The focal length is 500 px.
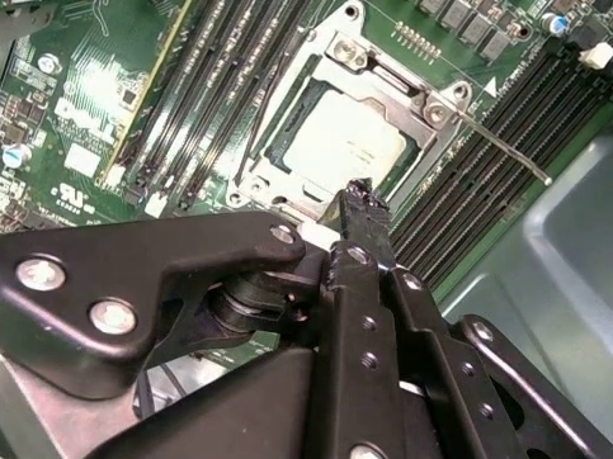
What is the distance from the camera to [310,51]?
204 millimetres

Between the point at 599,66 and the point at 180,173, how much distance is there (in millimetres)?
175

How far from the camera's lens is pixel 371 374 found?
80 mm

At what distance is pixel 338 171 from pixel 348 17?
6.2 cm

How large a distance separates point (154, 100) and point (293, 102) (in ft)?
0.182

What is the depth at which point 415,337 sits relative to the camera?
10.3 cm

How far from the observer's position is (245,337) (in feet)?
0.365

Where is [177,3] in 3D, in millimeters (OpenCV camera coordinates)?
(-50, -88, 198)

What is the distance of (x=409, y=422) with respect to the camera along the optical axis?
0.274ft

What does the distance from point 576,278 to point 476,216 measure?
0.054 metres

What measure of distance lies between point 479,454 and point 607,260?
0.479 feet

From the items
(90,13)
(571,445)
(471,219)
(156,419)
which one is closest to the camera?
(156,419)

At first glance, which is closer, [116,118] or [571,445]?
[571,445]

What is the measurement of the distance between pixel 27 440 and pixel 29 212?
7.96 inches

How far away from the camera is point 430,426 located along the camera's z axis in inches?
3.36

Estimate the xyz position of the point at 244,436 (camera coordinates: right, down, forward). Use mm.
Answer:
(-8, 28, 66)

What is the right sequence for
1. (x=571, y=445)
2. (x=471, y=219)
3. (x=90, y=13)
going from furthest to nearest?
(x=471, y=219)
(x=90, y=13)
(x=571, y=445)

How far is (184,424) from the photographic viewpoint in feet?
0.208

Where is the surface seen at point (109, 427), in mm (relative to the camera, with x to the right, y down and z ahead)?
(-26, 26, 65)

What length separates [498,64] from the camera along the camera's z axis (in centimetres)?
20.6

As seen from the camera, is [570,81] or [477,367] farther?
[570,81]

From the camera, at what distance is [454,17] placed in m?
0.192

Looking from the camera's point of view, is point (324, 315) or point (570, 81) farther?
point (570, 81)
